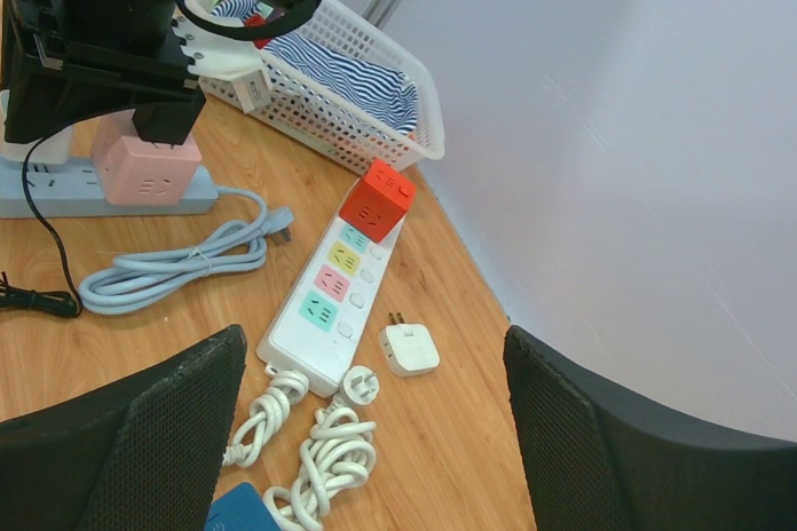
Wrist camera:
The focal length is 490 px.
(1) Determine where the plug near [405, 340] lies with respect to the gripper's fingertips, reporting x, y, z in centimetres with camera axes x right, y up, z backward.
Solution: (2.0, -5.5, -38.5)
